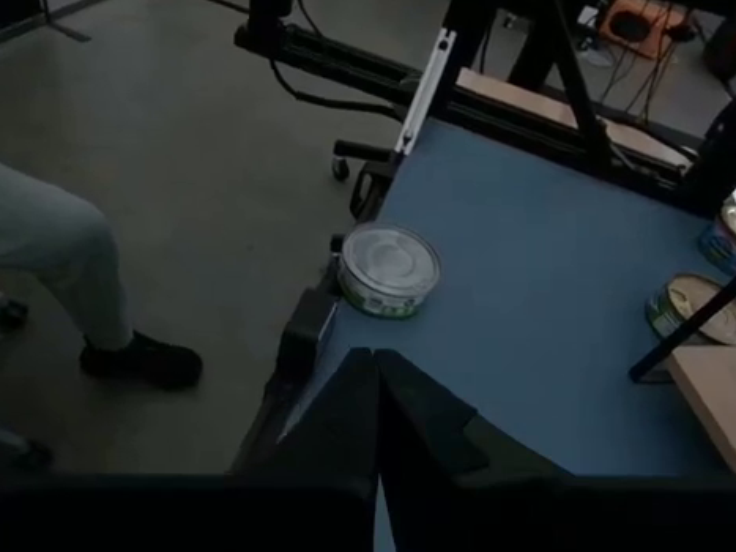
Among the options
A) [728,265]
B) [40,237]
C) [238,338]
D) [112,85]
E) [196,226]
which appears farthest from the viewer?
[112,85]

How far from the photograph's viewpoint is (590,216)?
59.8cm

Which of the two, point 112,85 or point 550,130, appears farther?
point 112,85

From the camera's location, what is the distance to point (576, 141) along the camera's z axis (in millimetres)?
675

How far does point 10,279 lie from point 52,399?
15.12 inches

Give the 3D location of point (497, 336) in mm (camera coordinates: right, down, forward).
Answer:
(108, 51, 443)

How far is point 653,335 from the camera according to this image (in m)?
0.49

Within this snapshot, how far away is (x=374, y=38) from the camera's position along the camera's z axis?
2.88 metres

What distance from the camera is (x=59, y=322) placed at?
1222 mm

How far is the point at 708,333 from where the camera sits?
460 millimetres

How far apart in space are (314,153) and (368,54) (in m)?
1.27

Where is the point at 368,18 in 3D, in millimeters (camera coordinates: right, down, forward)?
(-5, -1516, 3036)

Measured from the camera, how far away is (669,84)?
134.48 inches

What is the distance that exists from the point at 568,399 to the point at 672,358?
3.31 inches

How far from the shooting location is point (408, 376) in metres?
0.09

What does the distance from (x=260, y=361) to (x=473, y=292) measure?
0.94m

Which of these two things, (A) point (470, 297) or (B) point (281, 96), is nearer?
(A) point (470, 297)

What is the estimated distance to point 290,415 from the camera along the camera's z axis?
344mm

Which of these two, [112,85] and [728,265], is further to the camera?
[112,85]

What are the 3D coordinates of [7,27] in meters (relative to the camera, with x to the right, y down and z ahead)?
(-1.450, -0.998, 1.947)

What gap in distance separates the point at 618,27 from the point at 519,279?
150.53 inches

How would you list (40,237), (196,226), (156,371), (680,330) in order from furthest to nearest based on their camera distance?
(196,226), (156,371), (40,237), (680,330)

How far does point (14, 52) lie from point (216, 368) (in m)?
1.64
